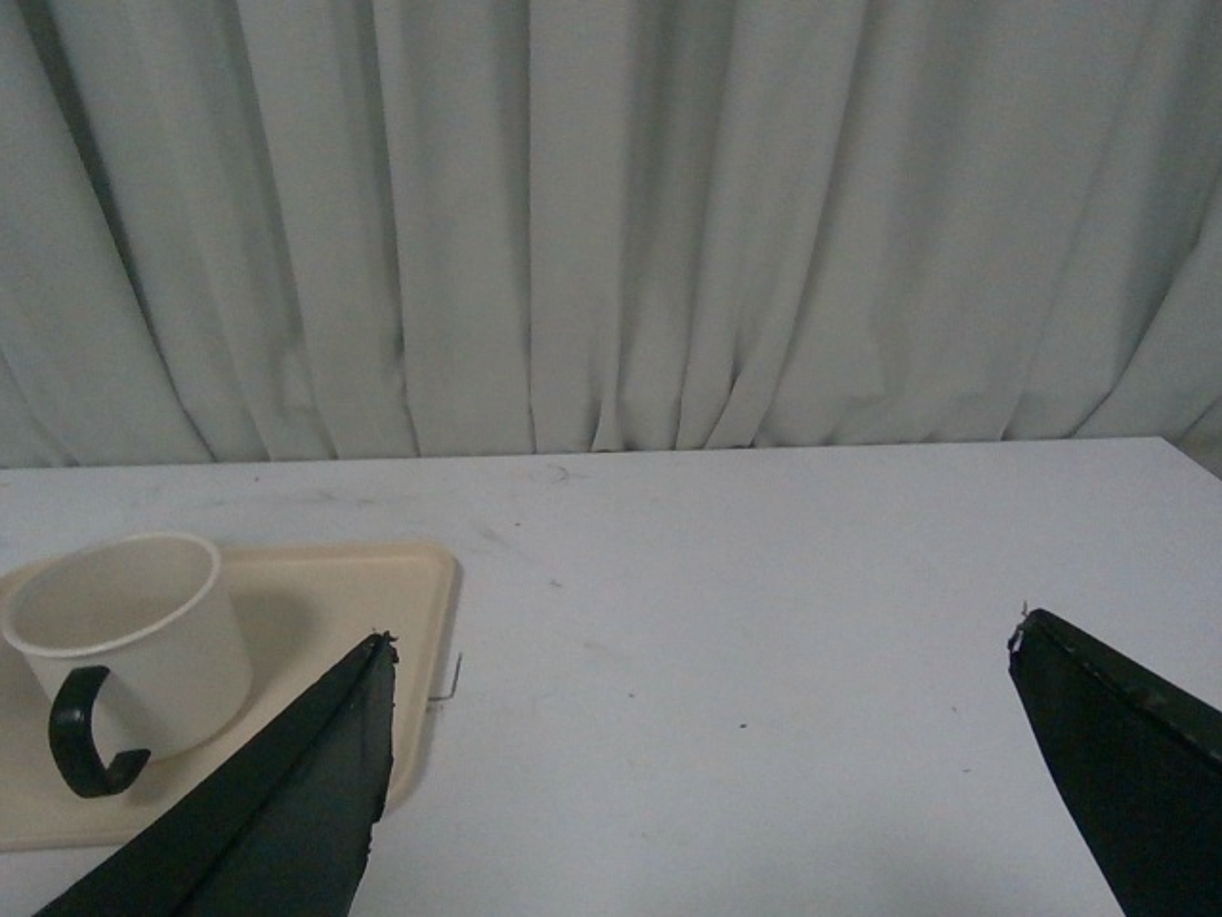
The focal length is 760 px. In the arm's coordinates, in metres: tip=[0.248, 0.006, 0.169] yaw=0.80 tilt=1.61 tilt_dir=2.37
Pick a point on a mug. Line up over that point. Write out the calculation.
Mug: at (132, 640)
Spot straight below the gripper: below the image
Offset right in the image ≈ -0.228 m
Offset up in the image ≈ 0.189 m
Image right, in the arm's axes = (cos(yaw), sin(yaw)) = (cos(0.80), sin(0.80)) = (0.697, 0.717)
Image up, in the arm's axes = (-sin(yaw), cos(yaw)) = (-0.717, 0.697)
Move = offset right * image right + offset up * image up = -0.228 * (0.697, 0.717) + 0.189 * (-0.717, 0.697) = (-0.294, -0.032) m
Goal = tip + move = (0.248, 0.006) + (-0.294, -0.032) = (-0.046, -0.026) m
Distance to move = sqrt((-0.294)^2 + (-0.032)^2) = 0.296 m
Lined up before the move (within 0.02 m)? 0.296 >= 0.02, so no
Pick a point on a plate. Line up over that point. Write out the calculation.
Plate: at (411, 583)
Spot straight below the gripper: below the image
Offset right in the image ≈ -0.148 m
Offset up in the image ≈ 0.344 m
Image right, in the arm's axes = (cos(yaw), sin(yaw)) = (cos(0.80), sin(0.80)) = (0.697, 0.717)
Image up, in the arm's axes = (-sin(yaw), cos(yaw)) = (-0.717, 0.697)
Move = offset right * image right + offset up * image up = -0.148 * (0.697, 0.717) + 0.344 * (-0.717, 0.697) = (-0.350, 0.134) m
Goal = tip + move = (0.248, 0.006) + (-0.350, 0.134) = (-0.102, 0.140) m
Distance to move = sqrt((-0.350)^2 + 0.134^2) = 0.375 m
Lined up before the move (within 0.02 m)? 0.375 >= 0.02, so no
